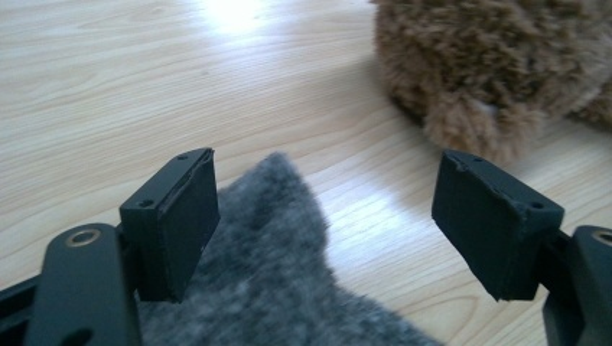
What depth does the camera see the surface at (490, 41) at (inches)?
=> Around 6.3 inches.
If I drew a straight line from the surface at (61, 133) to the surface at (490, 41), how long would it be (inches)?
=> Around 10.0 inches.
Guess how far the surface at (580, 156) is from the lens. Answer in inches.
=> Around 8.2 inches.
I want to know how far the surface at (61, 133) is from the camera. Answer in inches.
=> Around 7.6 inches.
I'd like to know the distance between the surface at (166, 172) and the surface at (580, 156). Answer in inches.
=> Around 10.1 inches.
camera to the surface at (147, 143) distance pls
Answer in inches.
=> Around 7.6 inches.
